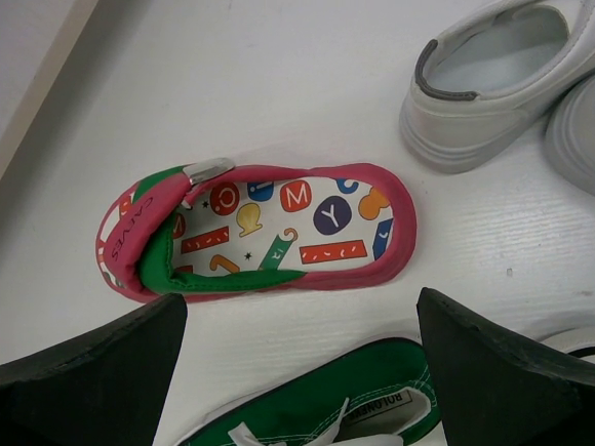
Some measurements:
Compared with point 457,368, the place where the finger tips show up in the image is higher.
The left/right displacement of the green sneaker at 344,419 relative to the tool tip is 23 mm to the right.
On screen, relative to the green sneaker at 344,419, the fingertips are higher.
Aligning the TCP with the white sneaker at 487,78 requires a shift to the right.
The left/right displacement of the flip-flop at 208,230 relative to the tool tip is 73 mm to the left.
